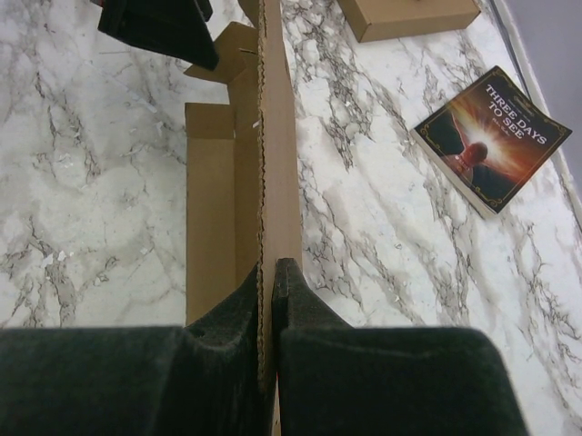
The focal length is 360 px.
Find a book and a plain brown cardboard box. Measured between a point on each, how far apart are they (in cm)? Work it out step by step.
Book: pixel (487, 138), depth ~ 47.2 cm
Plain brown cardboard box: pixel (375, 20), depth ~ 45.2 cm
Gap in the image plane ~ 21.2 cm
Depth gap = 47.2 - 45.2 = 2.0 cm
Distance = sqrt(gap in the image plane**2 + depth gap**2) = sqrt(21.2**2 + 2.0**2) = 21.3 cm
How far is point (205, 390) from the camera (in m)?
0.040
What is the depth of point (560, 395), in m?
0.399
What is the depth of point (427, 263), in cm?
40.4
